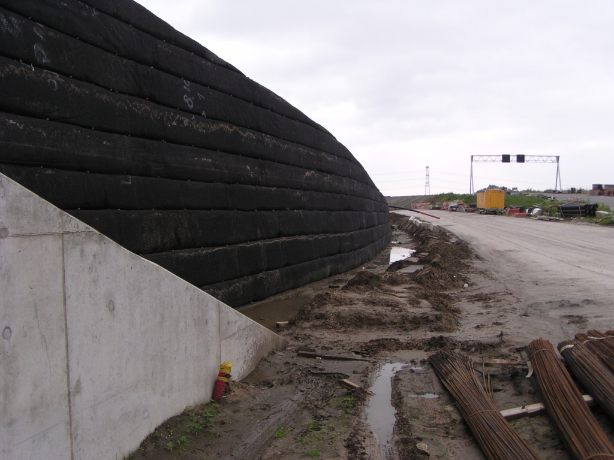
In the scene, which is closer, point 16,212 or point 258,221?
point 16,212

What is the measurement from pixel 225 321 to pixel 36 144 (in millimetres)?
2647

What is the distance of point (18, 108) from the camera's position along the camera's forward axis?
4.57 metres

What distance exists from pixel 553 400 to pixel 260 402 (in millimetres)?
2572

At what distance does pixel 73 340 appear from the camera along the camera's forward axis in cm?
288

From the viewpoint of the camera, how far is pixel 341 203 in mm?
12938

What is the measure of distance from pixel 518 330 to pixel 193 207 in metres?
4.97

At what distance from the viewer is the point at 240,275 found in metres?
7.72

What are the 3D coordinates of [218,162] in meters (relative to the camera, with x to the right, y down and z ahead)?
(-1.44, -1.10, 7.52)

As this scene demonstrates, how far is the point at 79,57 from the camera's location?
5.32 metres

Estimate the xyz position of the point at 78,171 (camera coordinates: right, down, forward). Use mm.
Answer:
(-2545, -652, 5148)

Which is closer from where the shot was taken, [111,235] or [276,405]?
[276,405]

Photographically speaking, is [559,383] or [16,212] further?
[559,383]

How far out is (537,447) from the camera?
11.4ft

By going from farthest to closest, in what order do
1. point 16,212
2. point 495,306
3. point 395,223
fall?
point 395,223, point 495,306, point 16,212

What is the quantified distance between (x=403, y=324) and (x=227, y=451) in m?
4.01

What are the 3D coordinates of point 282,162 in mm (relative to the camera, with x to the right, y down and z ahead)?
(-524, -1433, 9719)

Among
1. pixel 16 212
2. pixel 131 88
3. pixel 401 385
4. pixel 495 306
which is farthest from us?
pixel 495 306

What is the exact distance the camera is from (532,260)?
44.7ft

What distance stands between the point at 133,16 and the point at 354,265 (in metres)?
8.98

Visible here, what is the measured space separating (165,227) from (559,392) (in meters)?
4.89

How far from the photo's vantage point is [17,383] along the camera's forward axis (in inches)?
99.0

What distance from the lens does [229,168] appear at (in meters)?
7.80
